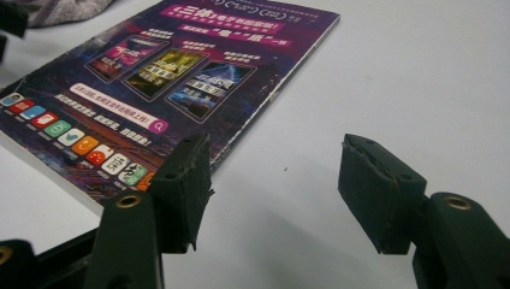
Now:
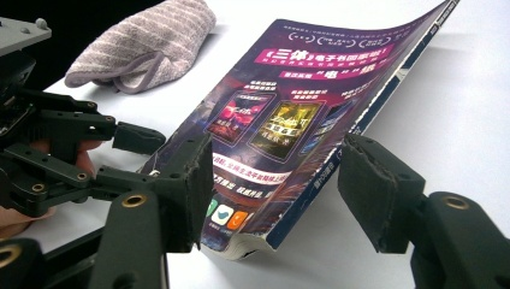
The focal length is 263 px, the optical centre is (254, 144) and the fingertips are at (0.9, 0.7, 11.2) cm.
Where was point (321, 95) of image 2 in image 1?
[208, 49]
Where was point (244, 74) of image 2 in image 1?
[146, 21]
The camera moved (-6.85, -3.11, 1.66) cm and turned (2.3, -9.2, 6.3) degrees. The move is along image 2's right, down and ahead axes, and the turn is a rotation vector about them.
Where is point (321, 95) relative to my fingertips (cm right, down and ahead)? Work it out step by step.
Match in image 1: (208, 49)
Lens distortion: small
With the camera's turn undone = (208, 49) rotated by (-2.3, 9.2, -6.3) degrees = (242, 65)
Disparity in x = 242 − 321 = -79 px
Pixels from centre = 242 − 254 = -12 px
Depth = (focal length × move right − pixels from centre × move ahead) ÷ disparity = (263 × (-6.85) − (-12) × 1.66) ÷ (-79) = (-1801.55 − (-19.92)) ÷ (-79) = -1781.63 ÷ (-79) = 22.6 cm
Right of the camera = (x − centre x) × depth ÷ focal length = (321 − 254) × 22.6 ÷ 263 = 5.8 cm
Down from the camera = (y − centre y) × depth ÷ focal length = (95 − 144) × 22.6 ÷ 263 = -4.2 cm
Offset = (right, down, depth) − fingertips = (5.8, -4.2, 22.6) − (0.9, 0.7, 11.2) = (4.9, -4.9, 11.4) cm
Between the fingers? no
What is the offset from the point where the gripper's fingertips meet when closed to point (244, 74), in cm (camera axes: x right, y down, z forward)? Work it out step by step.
Match in image 1: (146, 21)
Lens distortion: small
With the camera's turn undone = (146, 21) rotated by (-2.3, 9.2, -6.3) degrees = (183, 49)
Disparity in x = 183 − 244 = -61 px
Pixels from centre = 183 − 254 = -71 px
Depth = (focal length × move right − pixels from centre × move ahead) ÷ disparity = (263 × (-6.85) − (-71) × 1.66) ÷ (-61) = (-1801.55 − (-117.86)) ÷ (-61) = -1683.69 ÷ (-61) = 27.6 cm
Right of the camera = (x − centre x) × depth ÷ focal length = (244 − 254) × 27.6 ÷ 263 = -1.0 cm
Down from the camera = (y − centre y) × depth ÷ focal length = (74 − 144) × 27.6 ÷ 263 = -7.3 cm
Offset = (right, down, depth) − fingertips = (-1.0, -7.3, 27.6) − (0.9, 0.7, 11.2) = (-1.9, -8.0, 16.4) cm
Between the fingers? no
